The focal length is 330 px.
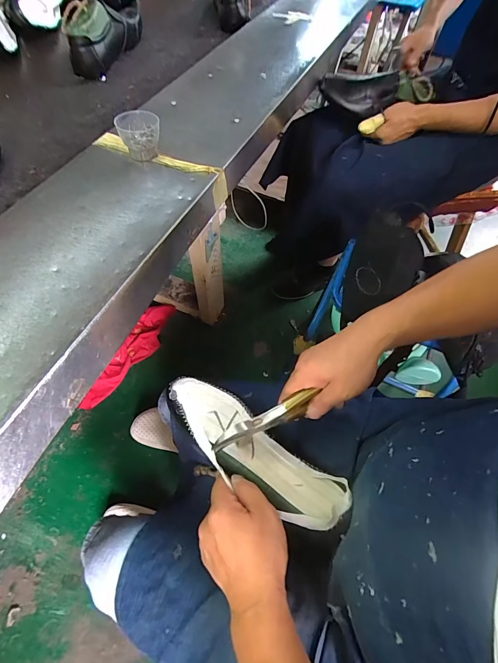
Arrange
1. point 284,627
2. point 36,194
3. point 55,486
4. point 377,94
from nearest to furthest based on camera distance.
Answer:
point 284,627 < point 36,194 < point 377,94 < point 55,486

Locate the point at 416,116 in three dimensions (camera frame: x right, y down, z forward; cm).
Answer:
(38.7, -49.6, 76.2)

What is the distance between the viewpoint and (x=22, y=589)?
79.9 cm

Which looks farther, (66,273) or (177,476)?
(177,476)

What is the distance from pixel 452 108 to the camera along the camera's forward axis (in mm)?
722

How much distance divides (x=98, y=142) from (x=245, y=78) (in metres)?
0.330

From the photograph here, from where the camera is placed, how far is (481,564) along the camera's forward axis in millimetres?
222

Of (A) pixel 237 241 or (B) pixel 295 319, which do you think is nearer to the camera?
(B) pixel 295 319

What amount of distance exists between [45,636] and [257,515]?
82.4 centimetres

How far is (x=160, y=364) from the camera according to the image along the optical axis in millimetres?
1107

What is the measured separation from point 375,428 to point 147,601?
13.14 inches

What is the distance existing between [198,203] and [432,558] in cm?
47.4

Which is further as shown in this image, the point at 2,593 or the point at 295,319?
the point at 295,319

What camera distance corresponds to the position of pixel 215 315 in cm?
116.2

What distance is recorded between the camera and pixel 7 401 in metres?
0.320

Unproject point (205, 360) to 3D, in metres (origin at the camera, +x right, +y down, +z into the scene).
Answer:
(-0.152, 0.101, 1.159)

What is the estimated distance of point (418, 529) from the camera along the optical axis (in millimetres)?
262

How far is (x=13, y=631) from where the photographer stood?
75.8cm

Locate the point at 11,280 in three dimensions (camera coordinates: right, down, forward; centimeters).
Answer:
(-28.4, -6.2, 39.5)

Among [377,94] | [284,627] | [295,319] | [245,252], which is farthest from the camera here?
[245,252]

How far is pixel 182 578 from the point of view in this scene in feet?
1.227

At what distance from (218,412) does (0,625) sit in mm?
853

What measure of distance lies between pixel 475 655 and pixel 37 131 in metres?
0.909
